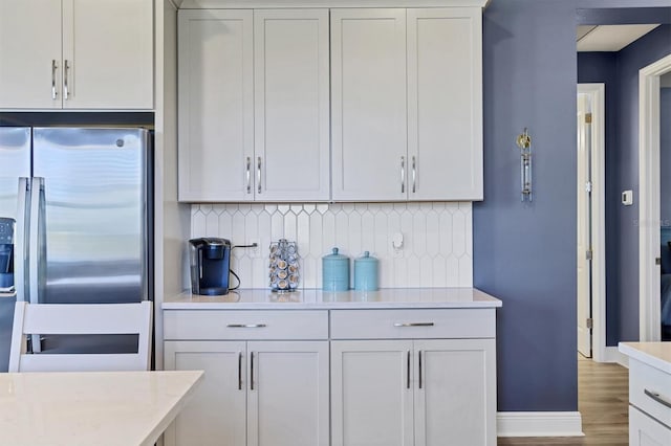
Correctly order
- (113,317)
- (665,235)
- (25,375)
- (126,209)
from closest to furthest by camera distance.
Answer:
(25,375)
(113,317)
(126,209)
(665,235)

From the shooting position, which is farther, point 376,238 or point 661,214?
point 661,214

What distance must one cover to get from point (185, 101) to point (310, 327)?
1.35 meters

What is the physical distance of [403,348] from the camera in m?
2.12

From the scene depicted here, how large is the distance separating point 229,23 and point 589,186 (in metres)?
3.34

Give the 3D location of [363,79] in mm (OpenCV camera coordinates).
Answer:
(148, -768, 2408)

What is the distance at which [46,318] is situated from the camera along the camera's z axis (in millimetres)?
1435

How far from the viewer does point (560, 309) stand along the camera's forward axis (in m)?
2.62

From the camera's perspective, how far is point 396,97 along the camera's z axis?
240 cm

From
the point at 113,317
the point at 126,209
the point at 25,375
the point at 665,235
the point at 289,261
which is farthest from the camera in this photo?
the point at 665,235

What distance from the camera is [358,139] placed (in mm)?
2404

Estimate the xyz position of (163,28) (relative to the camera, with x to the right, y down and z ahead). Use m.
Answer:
(-0.84, -0.95, 2.21)

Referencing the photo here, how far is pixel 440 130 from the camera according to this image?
2.40 metres

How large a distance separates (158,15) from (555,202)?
2.35 m

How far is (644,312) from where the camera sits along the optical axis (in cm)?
352

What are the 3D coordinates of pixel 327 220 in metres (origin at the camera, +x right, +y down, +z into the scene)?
(-0.05, -0.02, 2.69)

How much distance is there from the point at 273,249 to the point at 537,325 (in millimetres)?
1590

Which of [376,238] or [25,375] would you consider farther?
[376,238]

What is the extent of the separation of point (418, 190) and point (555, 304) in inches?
42.2

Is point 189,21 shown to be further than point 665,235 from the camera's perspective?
No

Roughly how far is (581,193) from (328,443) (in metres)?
3.31

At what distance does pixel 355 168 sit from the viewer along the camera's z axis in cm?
241

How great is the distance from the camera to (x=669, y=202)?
3.45 m
